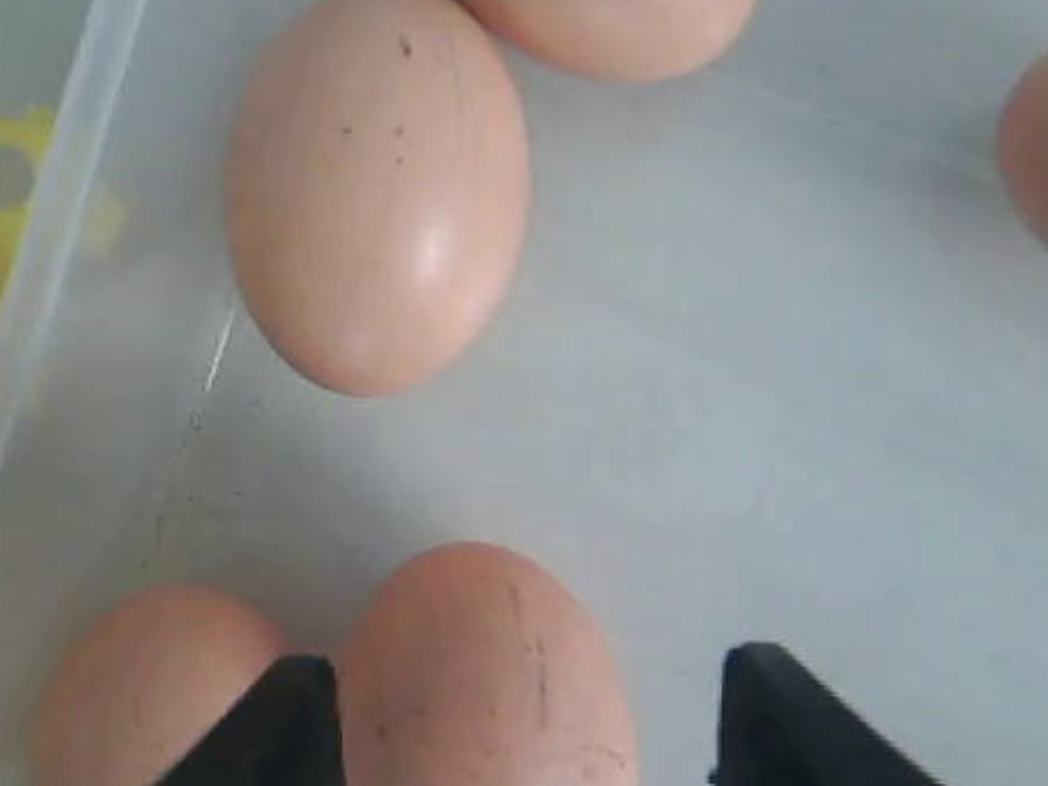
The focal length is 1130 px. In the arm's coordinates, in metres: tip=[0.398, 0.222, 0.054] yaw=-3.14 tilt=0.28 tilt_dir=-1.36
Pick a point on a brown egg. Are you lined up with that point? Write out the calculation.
Brown egg: at (488, 734)
Going straight down, the gripper lands at: (535, 652)
Error right in the picture ≈ -0.006 m
Error up in the picture ≈ -0.009 m
Picture right, in the arm's axes = (cos(yaw), sin(yaw)) = (cos(-3.14), sin(-3.14)) = (-1.000, -0.002)
Picture up, in the arm's axes = (-sin(yaw), cos(yaw)) = (0.002, -1.000)
Move = error right × picture right + error up × picture up = -0.006 × (-1.000, -0.002) + (-0.009) × (0.002, -1.000) = (0.006, 0.009) m
Goal = tip + move = (0.398, 0.222) + (0.006, 0.009) = (0.404, 0.231) m
Distance to move = √(0.006² + 0.009²) = 0.011 m
Lined up (within 0.02 m)? 0.011 < 0.02, so yes
